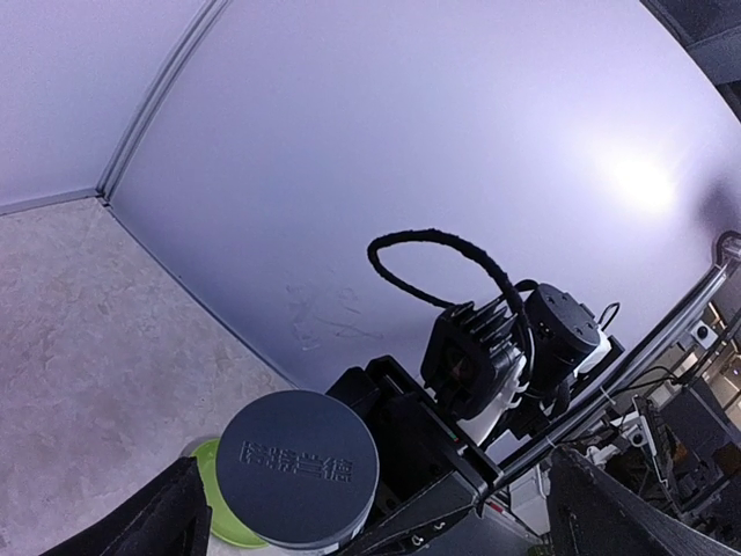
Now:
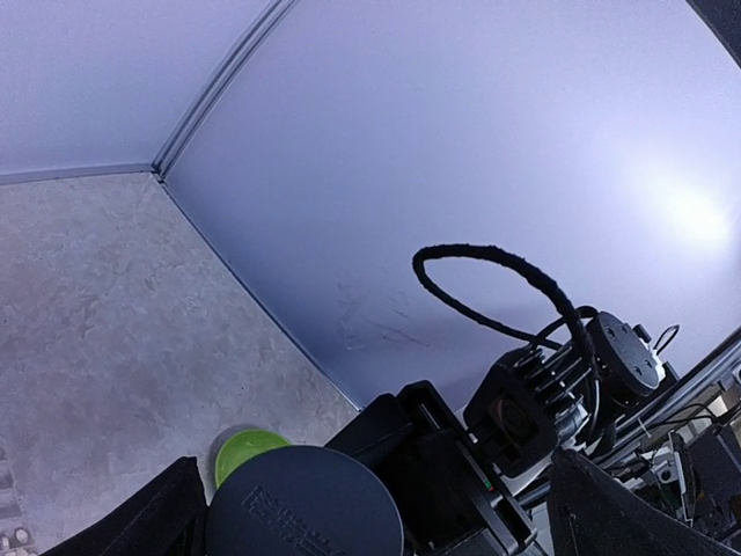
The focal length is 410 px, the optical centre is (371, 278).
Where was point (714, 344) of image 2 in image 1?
[669, 307]
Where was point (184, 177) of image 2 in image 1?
[129, 197]
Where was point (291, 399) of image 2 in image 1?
hidden
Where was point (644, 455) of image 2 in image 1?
[613, 422]
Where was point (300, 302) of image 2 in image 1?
[253, 309]
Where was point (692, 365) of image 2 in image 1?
[648, 331]
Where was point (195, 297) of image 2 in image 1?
[148, 316]
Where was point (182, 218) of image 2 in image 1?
[129, 239]
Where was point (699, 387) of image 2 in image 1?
[658, 350]
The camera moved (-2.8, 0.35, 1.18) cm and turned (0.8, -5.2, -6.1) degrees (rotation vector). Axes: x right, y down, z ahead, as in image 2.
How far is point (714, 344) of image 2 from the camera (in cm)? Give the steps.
Same point in image 1: (669, 307)
Lens distortion: too large to triangulate
Depth ≈ 56.4 cm
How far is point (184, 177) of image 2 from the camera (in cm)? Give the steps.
Same point in image 1: (129, 197)
Lens distortion: too large to triangulate
Depth ≈ 77.8 cm
